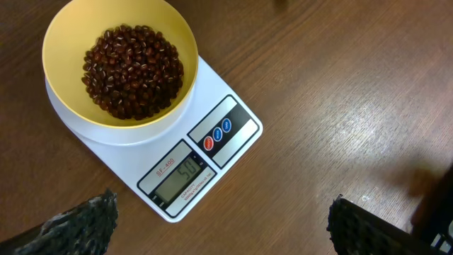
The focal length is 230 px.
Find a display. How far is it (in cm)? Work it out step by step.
Pixel: (180, 178)
Endpoints: (160, 197), (196, 162)
Apparent size = sqrt((196 - 160)^2 + (197 - 162)^2) = 50 px
Physical size: about 5.2 cm
Depth = focal length * physical size / apparent size = 230 * 5.2 / 50 = 23.9 cm
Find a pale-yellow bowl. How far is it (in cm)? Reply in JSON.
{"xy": [83, 18], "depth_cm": 19.7}
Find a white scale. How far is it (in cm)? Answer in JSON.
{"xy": [170, 156], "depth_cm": 24.7}
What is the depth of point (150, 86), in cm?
22.2
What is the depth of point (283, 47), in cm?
31.0
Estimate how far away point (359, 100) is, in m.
0.323
